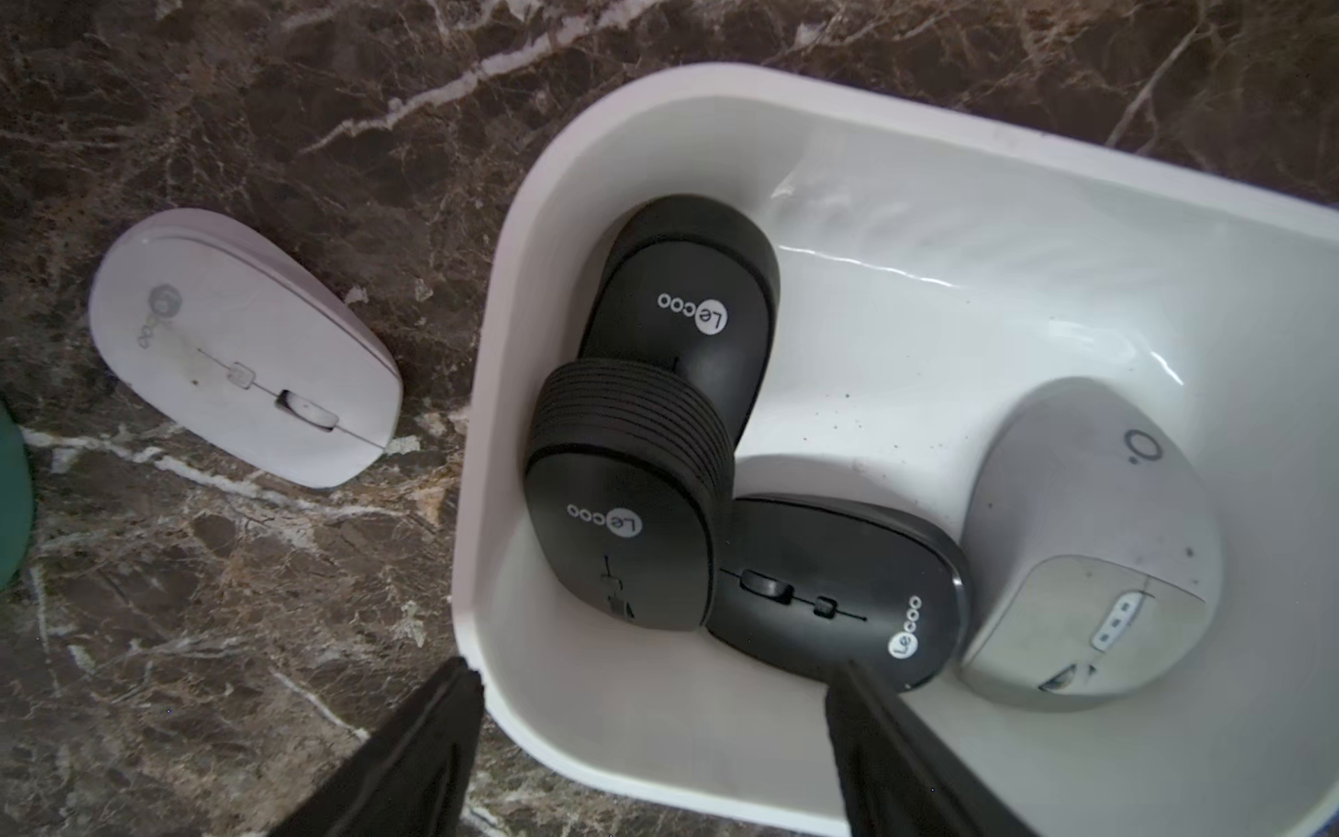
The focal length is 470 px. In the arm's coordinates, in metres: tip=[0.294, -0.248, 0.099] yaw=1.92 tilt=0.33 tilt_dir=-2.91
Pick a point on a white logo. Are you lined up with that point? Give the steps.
White logo: at (621, 518)
Where the gripper would land: (649, 588)
Offset right in the image ≈ -0.008 m
Offset up in the image ≈ 0.023 m
Image right, in the arm's axes = (cos(yaw), sin(yaw)) = (cos(1.92), sin(1.92)) = (-0.342, 0.940)
Image up, in the arm's axes = (-sin(yaw), cos(yaw)) = (-0.940, -0.342)
Move = offset right * image right + offset up * image up = -0.008 * (-0.342, 0.940) + 0.023 * (-0.940, -0.342) = (-0.019, -0.015) m
New position = tip + move = (0.294, -0.248) + (-0.019, -0.015) = (0.275, -0.263) m
Length of the move = sqrt((-0.019)^2 + (-0.015)^2) = 0.024 m
Lined up (within 0.02 m)? 0.024 >= 0.02, so no
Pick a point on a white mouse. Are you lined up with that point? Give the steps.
White mouse: at (220, 329)
Where the gripper would land: (649, 588)
Offset right in the image ≈ -0.126 m
Offset up in the image ≈ 0.069 m
Image right, in the arm's axes = (cos(yaw), sin(yaw)) = (cos(1.92), sin(1.92)) = (-0.342, 0.940)
Image up, in the arm's axes = (-sin(yaw), cos(yaw)) = (-0.940, -0.342)
Move = offset right * image right + offset up * image up = -0.126 * (-0.342, 0.940) + 0.069 * (-0.940, -0.342) = (-0.022, -0.142) m
New position = tip + move = (0.294, -0.248) + (-0.022, -0.142) = (0.272, -0.390) m
Length of the move = sqrt((-0.022)^2 + (-0.142)^2) = 0.144 m
Lined up (within 0.02 m)? 0.144 >= 0.02, so no
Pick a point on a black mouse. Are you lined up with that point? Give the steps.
Black mouse: at (844, 577)
Where the gripper would land: (649, 588)
Offset right in the image ≈ 0.065 m
Offset up in the image ≈ -0.007 m, after correcting for the viewing angle (in raw pixels, the point is above the landing spot)
Image right, in the arm's axes = (cos(yaw), sin(yaw)) = (cos(1.92), sin(1.92)) = (-0.342, 0.940)
Image up, in the arm's axes = (-sin(yaw), cos(yaw)) = (-0.940, -0.342)
Move = offset right * image right + offset up * image up = 0.065 * (-0.342, 0.940) + (-0.007) * (-0.940, -0.342) = (-0.016, 0.063) m
New position = tip + move = (0.294, -0.248) + (-0.016, 0.063) = (0.278, -0.185) m
Length of the move = sqrt((-0.016)^2 + 0.063^2) = 0.065 m
Lined up (within 0.02 m)? 0.065 >= 0.02, so no
